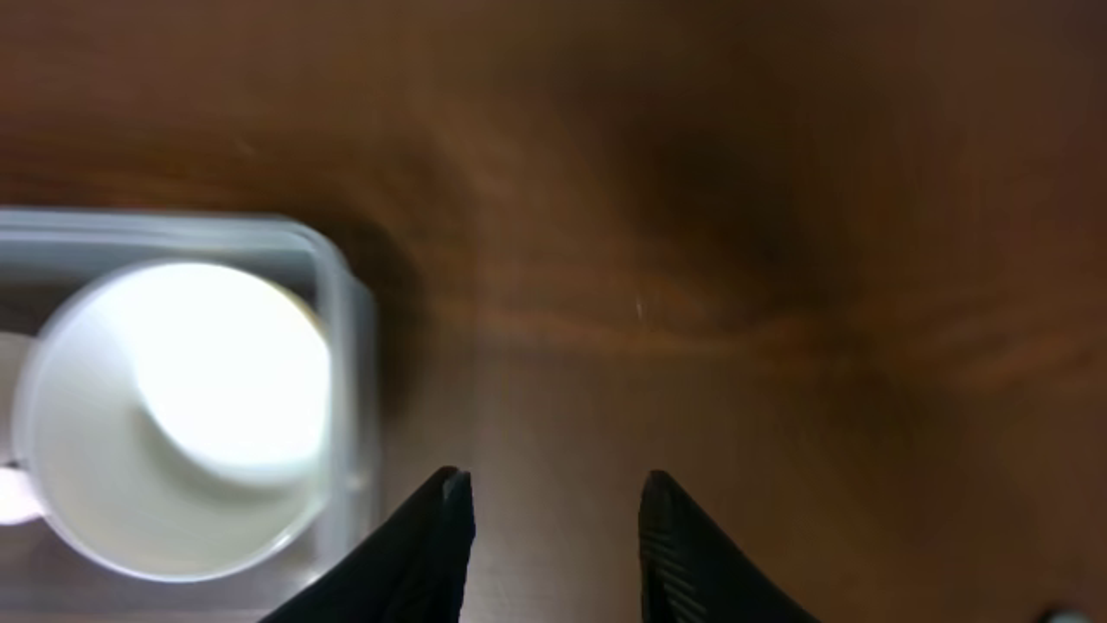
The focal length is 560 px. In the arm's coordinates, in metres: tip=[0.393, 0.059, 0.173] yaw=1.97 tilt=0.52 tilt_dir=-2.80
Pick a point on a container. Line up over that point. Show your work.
Container: at (63, 248)
Spot straight below the gripper: (535, 414)
Gap right in the image ≈ -0.234 m
Gap up in the image ≈ 0.078 m
Image right, in the arm's axes = (cos(yaw), sin(yaw)) = (cos(1.97), sin(1.97)) = (-0.389, 0.921)
Image up, in the arm's axes = (-sin(yaw), cos(yaw)) = (-0.921, -0.389)
Move = gap right * image right + gap up * image up = -0.234 * (-0.389, 0.921) + 0.078 * (-0.921, -0.389) = (0.019, -0.246) m
New position = tip + move = (0.393, 0.059) + (0.019, -0.246) = (0.412, -0.187) m
Distance to move = sqrt(0.019^2 + (-0.246)^2) = 0.247 m
Lined up before the move (within 0.02 m)? 0.247 >= 0.02, so no
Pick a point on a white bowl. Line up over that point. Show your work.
White bowl: at (159, 511)
Spot straight below the gripper: (535, 414)
Gap right in the image ≈ -0.158 m
Gap up in the image ≈ -0.038 m
Image right, in the arm's axes = (cos(yaw), sin(yaw)) = (cos(1.97), sin(1.97)) = (-0.389, 0.921)
Image up, in the arm's axes = (-sin(yaw), cos(yaw)) = (-0.921, -0.389)
Move = gap right * image right + gap up * image up = -0.158 * (-0.389, 0.921) + (-0.038) * (-0.921, -0.389) = (0.096, -0.131) m
New position = tip + move = (0.393, 0.059) + (0.096, -0.131) = (0.489, -0.072) m
Distance to move = sqrt(0.096^2 + (-0.131)^2) = 0.162 m
Lined up before the move (within 0.02 m)? 0.162 >= 0.02, so no
